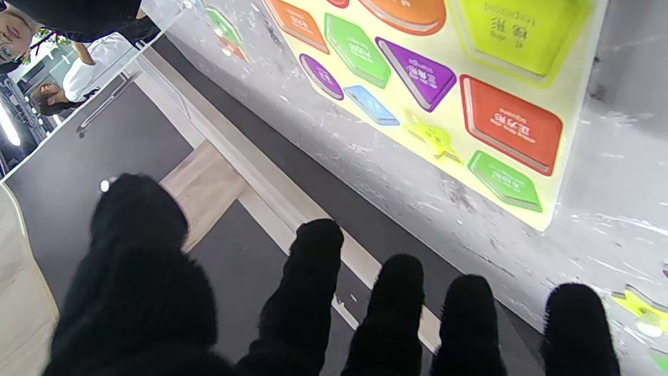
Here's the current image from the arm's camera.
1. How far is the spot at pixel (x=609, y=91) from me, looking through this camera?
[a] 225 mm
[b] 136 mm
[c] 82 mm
[b]
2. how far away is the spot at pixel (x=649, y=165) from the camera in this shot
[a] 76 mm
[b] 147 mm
[b]
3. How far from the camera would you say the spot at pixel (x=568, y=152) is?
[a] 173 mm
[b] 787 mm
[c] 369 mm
[a]
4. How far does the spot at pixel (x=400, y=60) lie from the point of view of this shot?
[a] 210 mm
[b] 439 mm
[a]
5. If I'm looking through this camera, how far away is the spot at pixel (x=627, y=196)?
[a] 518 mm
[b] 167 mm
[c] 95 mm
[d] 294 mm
[b]
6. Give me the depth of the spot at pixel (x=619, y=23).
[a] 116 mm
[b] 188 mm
[a]
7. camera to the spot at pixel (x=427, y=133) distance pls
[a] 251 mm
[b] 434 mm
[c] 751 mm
[a]
